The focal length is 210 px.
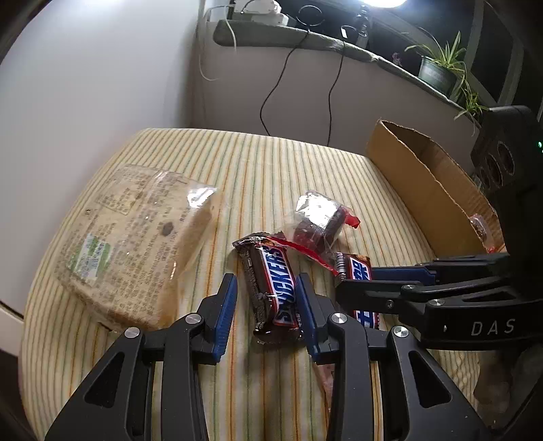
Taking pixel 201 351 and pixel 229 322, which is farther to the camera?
pixel 229 322

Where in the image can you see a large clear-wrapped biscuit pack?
(126, 237)

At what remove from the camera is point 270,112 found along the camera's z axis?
509 mm

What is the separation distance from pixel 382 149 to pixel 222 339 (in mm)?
301

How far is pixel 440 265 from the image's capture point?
11.0cm

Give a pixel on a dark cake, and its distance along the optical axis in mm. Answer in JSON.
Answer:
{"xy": [317, 221], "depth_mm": 145}

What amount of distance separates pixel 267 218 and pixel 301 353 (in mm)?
109

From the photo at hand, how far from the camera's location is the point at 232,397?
0.085 metres

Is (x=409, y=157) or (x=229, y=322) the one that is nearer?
(x=229, y=322)

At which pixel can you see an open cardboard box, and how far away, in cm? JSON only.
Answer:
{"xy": [424, 190], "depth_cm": 19.1}

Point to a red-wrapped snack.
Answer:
(480, 229)

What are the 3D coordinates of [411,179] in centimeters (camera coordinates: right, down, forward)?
(17.8, -5.7, 21.0)

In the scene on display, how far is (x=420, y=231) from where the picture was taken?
20.5cm

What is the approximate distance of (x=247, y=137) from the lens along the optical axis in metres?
0.255

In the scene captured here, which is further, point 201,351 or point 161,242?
point 161,242

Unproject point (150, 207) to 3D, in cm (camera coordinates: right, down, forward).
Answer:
(-7.3, -1.1, 11.5)

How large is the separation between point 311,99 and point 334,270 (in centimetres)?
51.2

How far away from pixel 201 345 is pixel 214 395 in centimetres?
5.3

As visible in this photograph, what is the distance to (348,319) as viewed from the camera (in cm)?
7.5

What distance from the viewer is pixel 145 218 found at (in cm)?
11.0

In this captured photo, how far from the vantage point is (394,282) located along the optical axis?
9.4 cm
